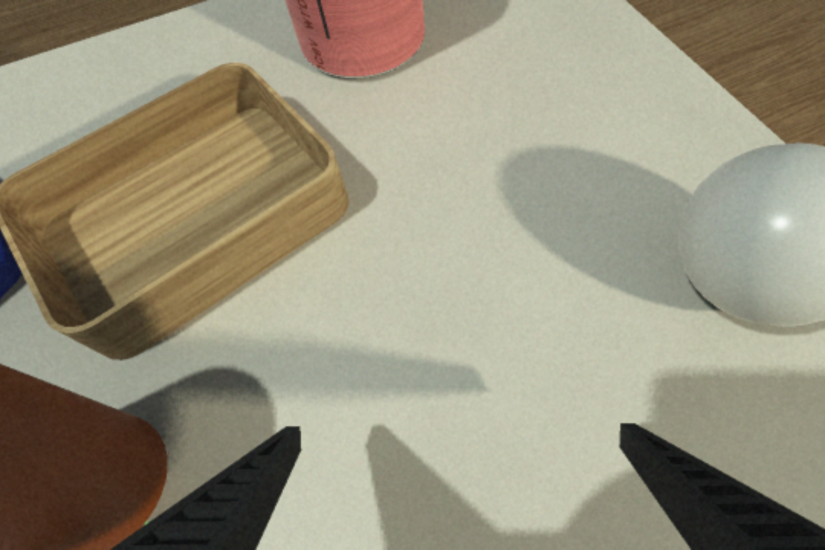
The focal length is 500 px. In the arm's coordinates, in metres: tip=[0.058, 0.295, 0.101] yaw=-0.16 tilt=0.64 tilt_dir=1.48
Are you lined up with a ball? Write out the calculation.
Ball: pixel (789, 234)
Spot straight below the gripper: (461, 455)
Error right in the image ≈ 0.105 m
Error up in the image ≈ 0.054 m
Image right, in the arm's axes = (cos(yaw), sin(yaw)) = (cos(-0.16), sin(-0.16)) = (0.987, -0.159)
Image up, in the arm's axes = (-sin(yaw), cos(yaw)) = (0.159, 0.987)
Move = error right · image right + error up · image up = 0.105 · (0.987, -0.159) + 0.054 · (0.159, 0.987) = (0.112, 0.037) m
Target = tip + move = (0.058, 0.295) + (0.112, 0.037) = (0.170, 0.332) m
Length of the move = √(0.112² + 0.037²) = 0.118 m
Lined up (within 0.02 m)? 0.118 ≥ 0.02, so no
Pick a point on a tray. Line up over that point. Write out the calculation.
Tray: pixel (168, 210)
Spot straight below the gripper: (461, 455)
Error right in the image ≈ -0.137 m
Error up in the image ≈ 0.116 m
Image right, in the arm's axes = (cos(yaw), sin(yaw)) = (cos(-0.16), sin(-0.16)) = (0.987, -0.159)
Image up, in the arm's axes = (-sin(yaw), cos(yaw)) = (0.159, 0.987)
Move = error right · image right + error up · image up = -0.137 · (0.987, -0.159) + 0.116 · (0.159, 0.987) = (-0.117, 0.136) m
Target = tip + move = (0.058, 0.295) + (-0.117, 0.136) = (-0.059, 0.431) m
Length of the move = √((-0.117)² + 0.136²) = 0.179 m
Lined up already (within 0.02 m)? 0.179 ≥ 0.02, so no
